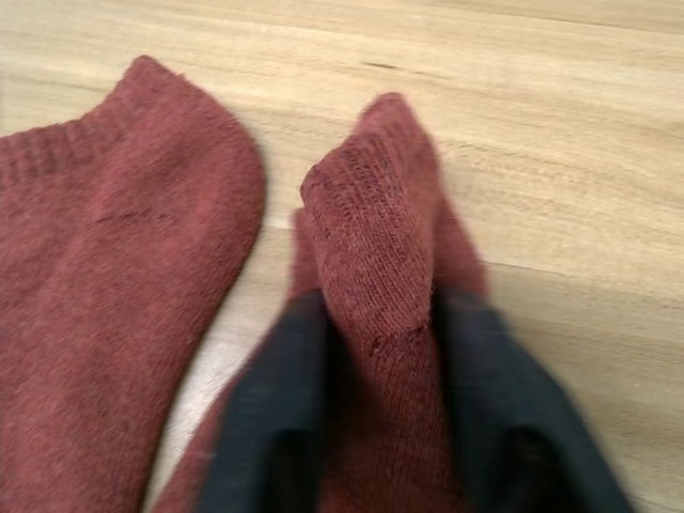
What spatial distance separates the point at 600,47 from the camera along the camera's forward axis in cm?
15.1

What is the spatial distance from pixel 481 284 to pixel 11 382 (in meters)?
0.114

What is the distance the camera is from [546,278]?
4.57 inches

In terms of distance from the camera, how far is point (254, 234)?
11.9 cm

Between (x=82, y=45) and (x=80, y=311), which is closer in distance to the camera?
(x=80, y=311)

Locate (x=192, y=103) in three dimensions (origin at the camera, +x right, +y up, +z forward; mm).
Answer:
(-53, 53, 144)

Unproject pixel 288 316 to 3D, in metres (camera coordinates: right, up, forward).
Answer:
(-0.011, -0.012, 0.081)

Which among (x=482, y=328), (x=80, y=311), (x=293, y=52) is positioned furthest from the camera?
(x=293, y=52)

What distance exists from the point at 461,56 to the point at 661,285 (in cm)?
10.2

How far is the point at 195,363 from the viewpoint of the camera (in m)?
0.103

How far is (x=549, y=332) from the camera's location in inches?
4.30

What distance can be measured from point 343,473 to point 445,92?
0.416 feet

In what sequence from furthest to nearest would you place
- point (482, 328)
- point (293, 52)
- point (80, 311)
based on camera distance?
point (293, 52) → point (80, 311) → point (482, 328)

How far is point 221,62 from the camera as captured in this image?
0.156 m

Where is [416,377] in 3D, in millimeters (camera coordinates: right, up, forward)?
(13, -22, 74)

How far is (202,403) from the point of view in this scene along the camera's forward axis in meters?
0.099

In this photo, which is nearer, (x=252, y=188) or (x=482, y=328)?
(x=482, y=328)

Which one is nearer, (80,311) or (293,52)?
(80,311)

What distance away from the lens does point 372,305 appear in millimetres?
77

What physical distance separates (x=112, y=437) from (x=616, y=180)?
0.507 feet

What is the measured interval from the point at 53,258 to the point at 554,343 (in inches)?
5.32

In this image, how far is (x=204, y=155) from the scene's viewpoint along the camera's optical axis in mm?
131

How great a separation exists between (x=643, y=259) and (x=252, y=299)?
0.361 ft
